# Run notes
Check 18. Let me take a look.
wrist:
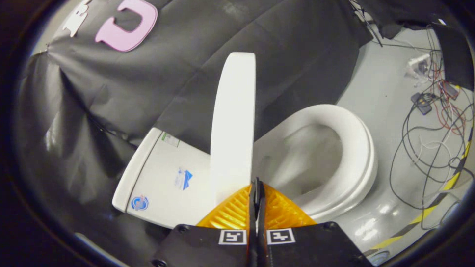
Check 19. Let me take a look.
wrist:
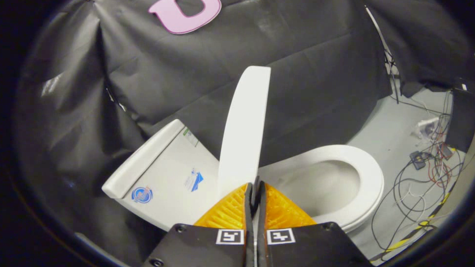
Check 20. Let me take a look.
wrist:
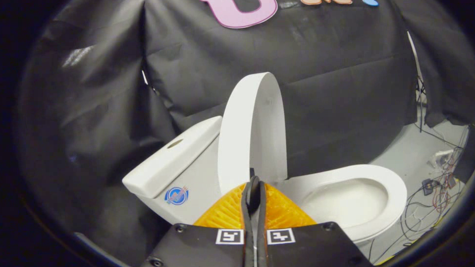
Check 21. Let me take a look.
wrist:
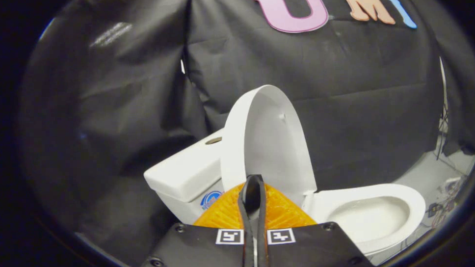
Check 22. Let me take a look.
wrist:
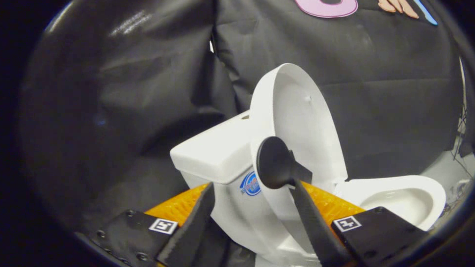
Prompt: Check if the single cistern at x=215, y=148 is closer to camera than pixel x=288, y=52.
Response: Yes.

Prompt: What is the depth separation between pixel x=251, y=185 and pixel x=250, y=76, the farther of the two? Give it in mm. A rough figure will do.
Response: 392mm.

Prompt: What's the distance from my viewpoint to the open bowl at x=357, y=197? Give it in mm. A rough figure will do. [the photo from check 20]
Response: 349mm.

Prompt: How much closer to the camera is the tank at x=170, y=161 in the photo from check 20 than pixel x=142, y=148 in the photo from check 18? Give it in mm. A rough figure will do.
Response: 140mm.

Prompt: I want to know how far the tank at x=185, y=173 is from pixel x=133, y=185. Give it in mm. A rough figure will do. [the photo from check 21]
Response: 196mm.

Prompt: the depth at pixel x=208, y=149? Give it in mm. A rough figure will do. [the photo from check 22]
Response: 181mm.

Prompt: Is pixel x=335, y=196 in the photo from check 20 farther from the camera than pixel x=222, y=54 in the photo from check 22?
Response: No.

